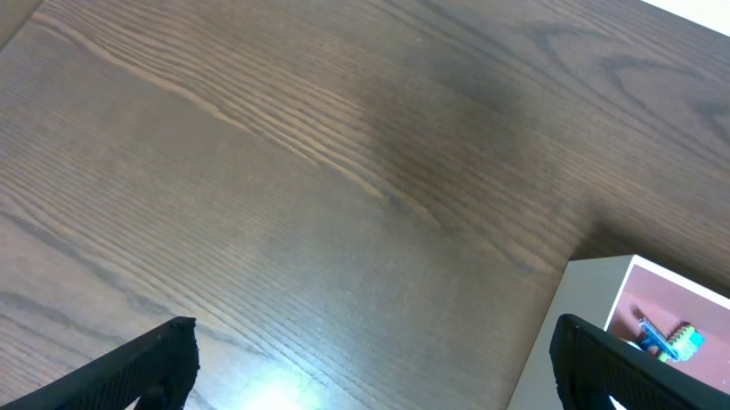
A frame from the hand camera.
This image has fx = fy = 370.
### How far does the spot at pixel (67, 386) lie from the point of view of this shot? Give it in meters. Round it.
0.06 m from the camera.

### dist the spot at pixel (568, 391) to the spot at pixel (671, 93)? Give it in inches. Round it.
Looks like 18 in.

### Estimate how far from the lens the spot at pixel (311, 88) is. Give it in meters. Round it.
Close to 0.40 m.

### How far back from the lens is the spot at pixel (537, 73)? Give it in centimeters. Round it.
Maybe 40 cm.

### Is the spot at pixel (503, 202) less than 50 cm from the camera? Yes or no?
Yes.

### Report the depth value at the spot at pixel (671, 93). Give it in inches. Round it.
The depth is 16 in.

